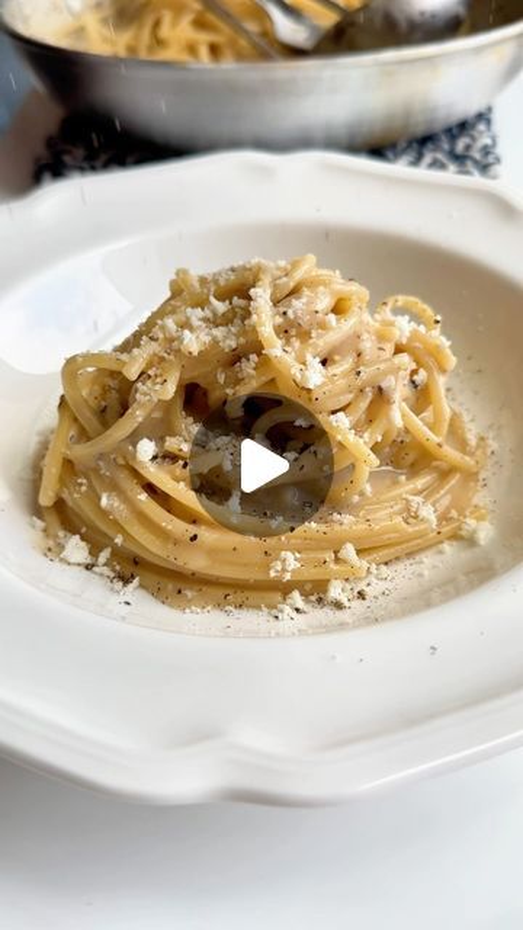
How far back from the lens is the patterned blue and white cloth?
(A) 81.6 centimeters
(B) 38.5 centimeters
(A)

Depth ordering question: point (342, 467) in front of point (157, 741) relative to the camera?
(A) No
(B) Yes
(A)

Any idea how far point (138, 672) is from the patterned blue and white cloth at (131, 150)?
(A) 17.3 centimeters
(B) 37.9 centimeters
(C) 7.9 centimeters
(B)

